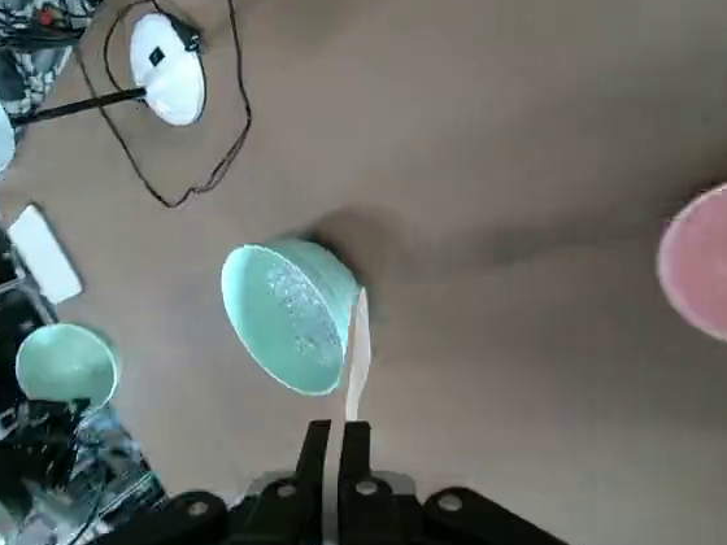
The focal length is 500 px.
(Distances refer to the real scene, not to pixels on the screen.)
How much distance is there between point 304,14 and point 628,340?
439 mm

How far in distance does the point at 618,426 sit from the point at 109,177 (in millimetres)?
889

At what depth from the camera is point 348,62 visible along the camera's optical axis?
494 mm

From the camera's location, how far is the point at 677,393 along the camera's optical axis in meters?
0.43

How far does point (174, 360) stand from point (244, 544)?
1.11 metres

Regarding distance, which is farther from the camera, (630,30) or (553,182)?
(553,182)

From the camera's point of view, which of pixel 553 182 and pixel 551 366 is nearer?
pixel 553 182

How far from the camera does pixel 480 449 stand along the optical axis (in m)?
0.62

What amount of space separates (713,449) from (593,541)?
210mm

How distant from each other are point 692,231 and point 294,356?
47.0cm

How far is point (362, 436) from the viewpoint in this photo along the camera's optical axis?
13.6 centimetres

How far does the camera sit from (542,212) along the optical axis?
43.8 centimetres

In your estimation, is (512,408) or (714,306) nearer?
(714,306)

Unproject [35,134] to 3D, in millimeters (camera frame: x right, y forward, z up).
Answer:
(-678, 1037, 286)

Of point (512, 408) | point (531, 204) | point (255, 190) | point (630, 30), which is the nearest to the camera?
point (630, 30)

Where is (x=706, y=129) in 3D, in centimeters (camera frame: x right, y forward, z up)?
(23.6, 33.8, 9.9)

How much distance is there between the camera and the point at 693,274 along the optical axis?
0.35m

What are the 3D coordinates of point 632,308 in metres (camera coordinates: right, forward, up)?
(0.230, 0.425, -0.030)

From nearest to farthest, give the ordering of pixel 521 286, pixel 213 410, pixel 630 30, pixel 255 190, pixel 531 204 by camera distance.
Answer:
1. pixel 630 30
2. pixel 531 204
3. pixel 521 286
4. pixel 255 190
5. pixel 213 410

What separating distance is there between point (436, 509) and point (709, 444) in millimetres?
455

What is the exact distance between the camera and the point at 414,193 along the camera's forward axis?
0.52 meters

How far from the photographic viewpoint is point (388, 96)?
0.48 meters

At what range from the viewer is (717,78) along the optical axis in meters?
0.32
